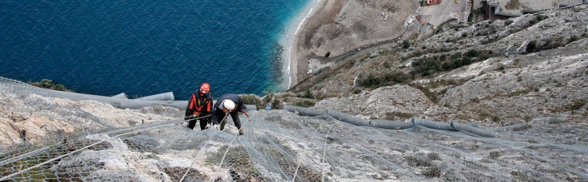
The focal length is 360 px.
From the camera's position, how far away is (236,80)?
34969mm

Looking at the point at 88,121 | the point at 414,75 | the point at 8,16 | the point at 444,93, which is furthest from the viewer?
the point at 8,16

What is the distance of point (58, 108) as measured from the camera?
1156cm

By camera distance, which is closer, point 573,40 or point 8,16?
point 573,40

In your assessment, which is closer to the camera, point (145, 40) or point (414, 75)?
point (414, 75)

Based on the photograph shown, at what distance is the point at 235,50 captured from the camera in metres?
37.2

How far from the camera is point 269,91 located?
31.6m

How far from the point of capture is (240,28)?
128 feet

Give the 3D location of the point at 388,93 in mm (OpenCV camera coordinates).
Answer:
(5348, 157, 20391)

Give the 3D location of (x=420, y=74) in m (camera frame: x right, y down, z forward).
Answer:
(8.69, -1.16, 24.77)

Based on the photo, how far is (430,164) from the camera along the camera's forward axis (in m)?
10.2

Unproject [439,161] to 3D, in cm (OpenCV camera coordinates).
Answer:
(419, 204, 1034)

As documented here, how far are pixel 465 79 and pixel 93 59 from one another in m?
31.8

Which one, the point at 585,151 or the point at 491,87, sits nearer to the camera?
the point at 585,151

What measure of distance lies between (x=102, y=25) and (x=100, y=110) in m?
26.7

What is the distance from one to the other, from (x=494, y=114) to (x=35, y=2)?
42.5 m

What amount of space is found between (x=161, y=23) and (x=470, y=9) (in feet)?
110

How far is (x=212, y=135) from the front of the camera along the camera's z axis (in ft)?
36.5

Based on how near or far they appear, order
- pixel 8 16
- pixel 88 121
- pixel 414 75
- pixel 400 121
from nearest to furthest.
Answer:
pixel 88 121, pixel 400 121, pixel 414 75, pixel 8 16

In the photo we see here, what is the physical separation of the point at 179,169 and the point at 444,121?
13.1m

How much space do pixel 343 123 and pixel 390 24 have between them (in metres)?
26.4

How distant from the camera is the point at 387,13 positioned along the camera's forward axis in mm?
40562

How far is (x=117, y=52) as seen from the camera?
34.8 m
